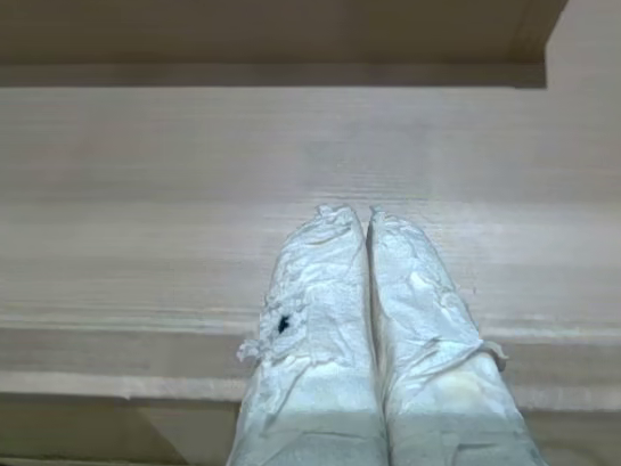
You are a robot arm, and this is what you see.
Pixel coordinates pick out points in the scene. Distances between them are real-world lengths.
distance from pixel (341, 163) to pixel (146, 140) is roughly 11 centimetres
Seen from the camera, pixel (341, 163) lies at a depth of 42 centimetres.
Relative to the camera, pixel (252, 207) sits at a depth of 41 centimetres.
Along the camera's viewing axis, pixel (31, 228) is 41 centimetres out.
